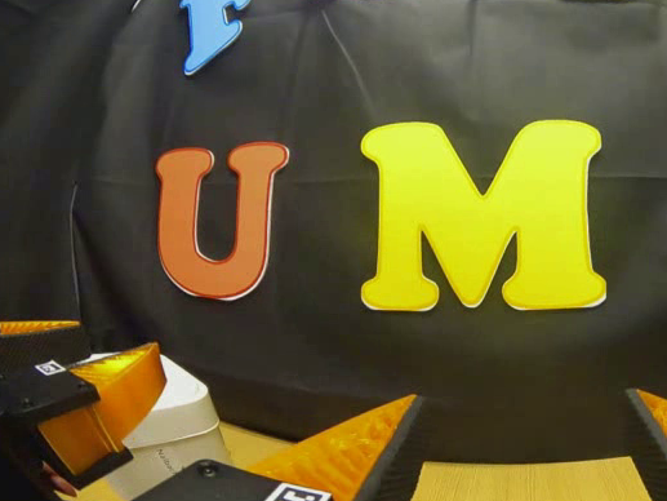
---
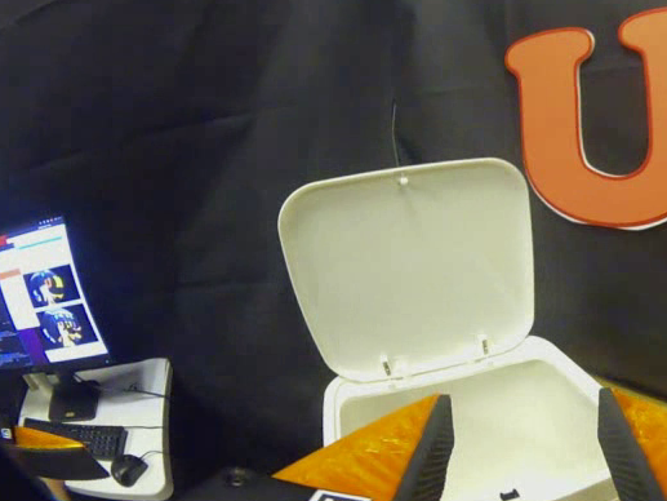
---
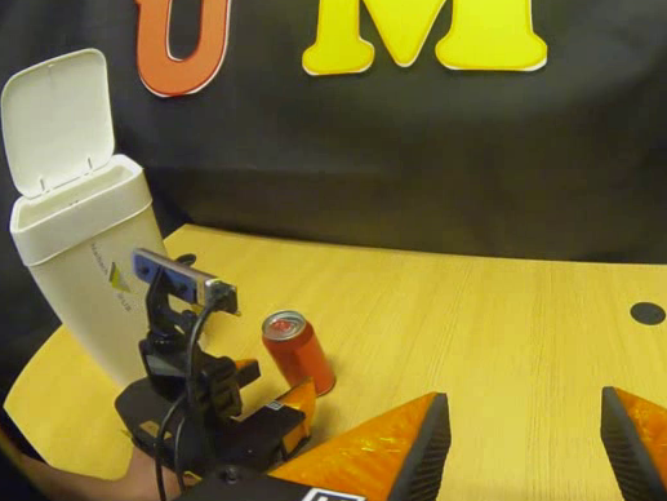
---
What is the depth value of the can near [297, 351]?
17.8in from the camera.
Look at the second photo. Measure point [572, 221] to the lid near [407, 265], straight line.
Best guess: 12.1in.
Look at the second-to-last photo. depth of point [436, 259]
I'd estimate 12.0in.
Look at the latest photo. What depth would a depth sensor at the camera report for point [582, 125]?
Looks like 18.2in.
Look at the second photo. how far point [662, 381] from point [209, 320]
It's about 39.2in.
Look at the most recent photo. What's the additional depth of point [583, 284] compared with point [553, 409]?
Something like 6.7in.
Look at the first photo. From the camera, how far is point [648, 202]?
Around 18.1in.
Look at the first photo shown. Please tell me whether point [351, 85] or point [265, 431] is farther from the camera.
Point [265, 431] is farther.
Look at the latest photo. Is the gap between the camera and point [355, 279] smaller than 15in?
nope
